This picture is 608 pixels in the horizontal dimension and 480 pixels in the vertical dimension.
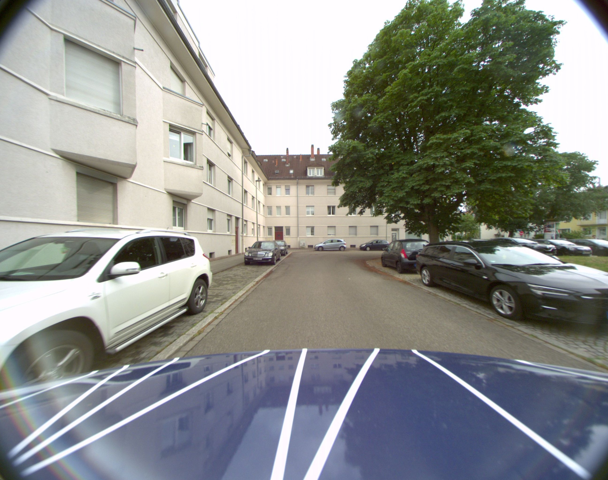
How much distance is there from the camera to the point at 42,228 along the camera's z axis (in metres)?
4.92

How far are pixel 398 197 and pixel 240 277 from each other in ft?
32.2

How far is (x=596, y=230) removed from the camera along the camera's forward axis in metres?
39.1

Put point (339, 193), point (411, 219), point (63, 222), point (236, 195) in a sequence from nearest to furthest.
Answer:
point (63, 222) → point (411, 219) → point (236, 195) → point (339, 193)

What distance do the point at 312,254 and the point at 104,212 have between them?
17.1 m

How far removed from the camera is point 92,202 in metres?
6.21

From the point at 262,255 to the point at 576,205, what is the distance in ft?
144

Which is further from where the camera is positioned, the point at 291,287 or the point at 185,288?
the point at 291,287

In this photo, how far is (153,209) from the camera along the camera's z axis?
848cm

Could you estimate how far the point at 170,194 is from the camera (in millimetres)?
9233

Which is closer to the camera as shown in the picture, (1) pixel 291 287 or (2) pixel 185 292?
(2) pixel 185 292

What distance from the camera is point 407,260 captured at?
9.14m

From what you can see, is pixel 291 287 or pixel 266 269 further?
pixel 266 269

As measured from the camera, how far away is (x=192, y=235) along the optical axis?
11300 mm

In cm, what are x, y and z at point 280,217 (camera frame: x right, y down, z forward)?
(-357, -360, 3149)

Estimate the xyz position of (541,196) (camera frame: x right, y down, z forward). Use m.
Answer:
(33.65, -6.47, 30.33)

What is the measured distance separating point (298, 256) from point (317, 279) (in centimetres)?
1171

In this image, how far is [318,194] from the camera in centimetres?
3134

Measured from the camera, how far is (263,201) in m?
29.8

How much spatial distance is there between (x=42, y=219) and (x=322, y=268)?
10.0m

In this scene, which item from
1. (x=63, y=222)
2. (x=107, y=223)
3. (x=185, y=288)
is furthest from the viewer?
(x=107, y=223)

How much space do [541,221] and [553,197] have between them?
5.00 metres

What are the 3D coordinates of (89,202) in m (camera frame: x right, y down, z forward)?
(-6.20, -1.15, 6.13)
